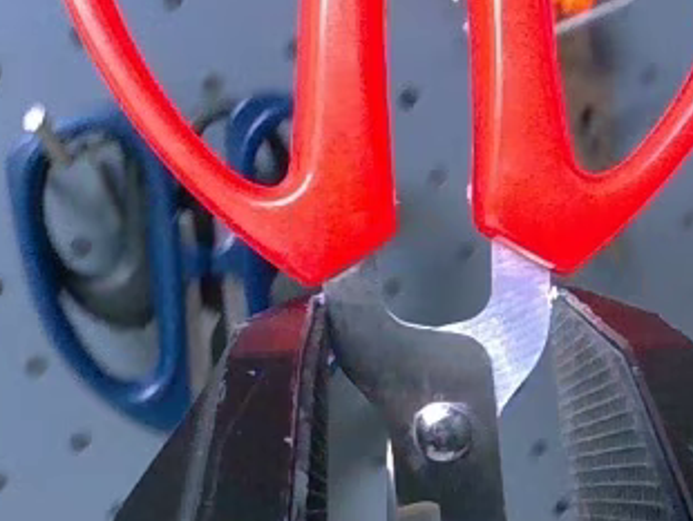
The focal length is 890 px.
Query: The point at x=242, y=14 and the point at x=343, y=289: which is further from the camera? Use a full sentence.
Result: As for the point at x=242, y=14 and the point at x=343, y=289, the farther away is the point at x=242, y=14.
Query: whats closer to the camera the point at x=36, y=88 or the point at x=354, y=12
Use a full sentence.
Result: When the point at x=36, y=88 and the point at x=354, y=12 are compared by distance to the camera, the closer is the point at x=354, y=12.
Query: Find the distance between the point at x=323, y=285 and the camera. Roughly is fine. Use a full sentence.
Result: From where the picture was taken, the point at x=323, y=285 is about 10 centimetres away.
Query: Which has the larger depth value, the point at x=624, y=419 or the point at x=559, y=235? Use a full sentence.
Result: Depth comparison of the point at x=624, y=419 and the point at x=559, y=235: the farther is the point at x=559, y=235.
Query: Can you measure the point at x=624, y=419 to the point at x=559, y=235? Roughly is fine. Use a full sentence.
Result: Measured point to point, the point at x=624, y=419 and the point at x=559, y=235 are 3 centimetres apart.
